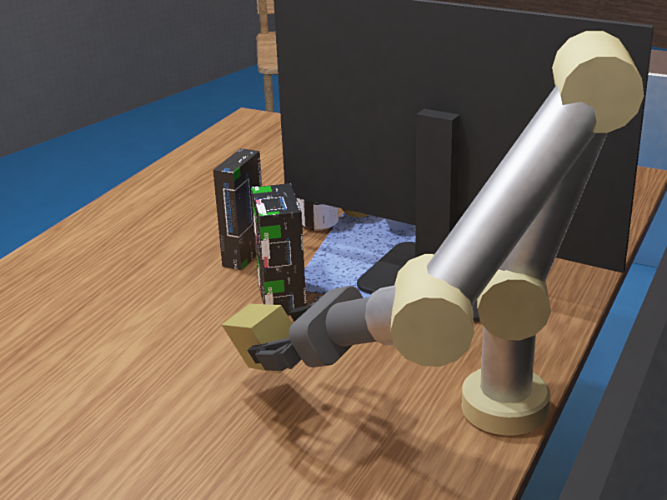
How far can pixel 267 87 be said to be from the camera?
10.928 ft

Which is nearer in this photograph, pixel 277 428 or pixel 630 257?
pixel 277 428

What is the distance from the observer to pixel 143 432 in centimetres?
126.0

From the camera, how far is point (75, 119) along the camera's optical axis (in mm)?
4108

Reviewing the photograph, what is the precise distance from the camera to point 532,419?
1224 millimetres

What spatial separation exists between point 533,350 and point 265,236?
0.421m

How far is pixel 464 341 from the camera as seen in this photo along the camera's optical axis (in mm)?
1010

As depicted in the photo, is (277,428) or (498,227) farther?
(277,428)

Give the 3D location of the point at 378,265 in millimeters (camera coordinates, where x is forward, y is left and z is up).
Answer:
(1596, -70, -24)

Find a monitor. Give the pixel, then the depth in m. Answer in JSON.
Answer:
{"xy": [437, 116], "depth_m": 1.413}

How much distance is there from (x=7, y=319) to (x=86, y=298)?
0.119m

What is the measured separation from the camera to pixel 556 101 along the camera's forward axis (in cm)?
104.3

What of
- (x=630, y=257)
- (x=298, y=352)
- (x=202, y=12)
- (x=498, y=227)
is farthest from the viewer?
(x=202, y=12)

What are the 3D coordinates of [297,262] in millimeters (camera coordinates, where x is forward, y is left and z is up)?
(1456, 52, -17)

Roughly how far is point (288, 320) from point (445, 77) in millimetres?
422

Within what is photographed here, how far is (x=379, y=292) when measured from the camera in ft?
3.552

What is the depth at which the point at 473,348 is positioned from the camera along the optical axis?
140.3cm

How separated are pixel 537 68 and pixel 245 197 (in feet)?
1.666
